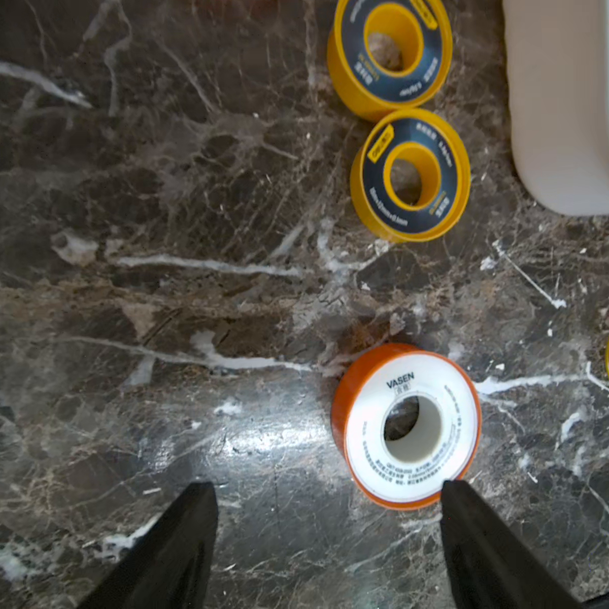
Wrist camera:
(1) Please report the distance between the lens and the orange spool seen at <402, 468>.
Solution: 163 millimetres
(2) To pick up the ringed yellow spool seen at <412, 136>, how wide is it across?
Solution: 59 millimetres
